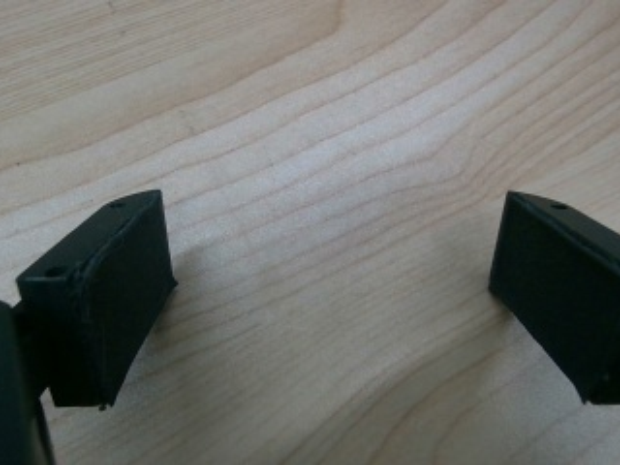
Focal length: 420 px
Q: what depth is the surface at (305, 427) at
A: 9.9 centimetres
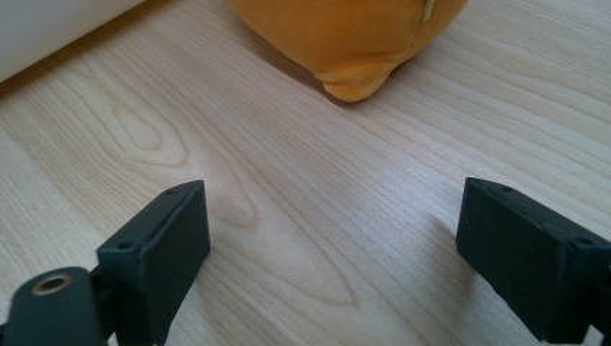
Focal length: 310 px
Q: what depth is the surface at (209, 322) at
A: 9.2 centimetres
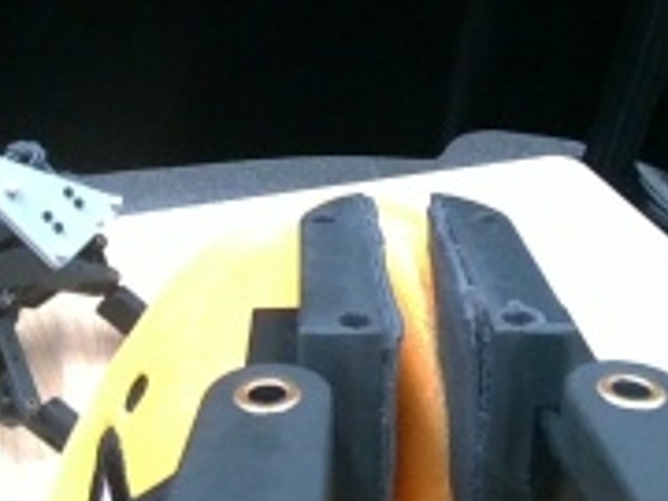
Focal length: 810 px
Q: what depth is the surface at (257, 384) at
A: 7.2 centimetres
